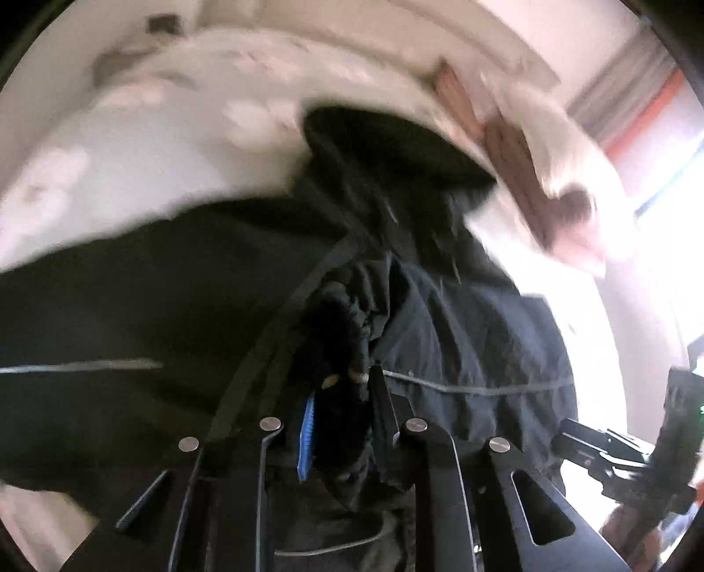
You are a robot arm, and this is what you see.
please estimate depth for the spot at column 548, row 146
I'd say 50.8 centimeters.
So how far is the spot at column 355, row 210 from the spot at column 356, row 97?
About 47.1 centimeters, straight-line.
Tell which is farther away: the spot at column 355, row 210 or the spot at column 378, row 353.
The spot at column 355, row 210 is farther.
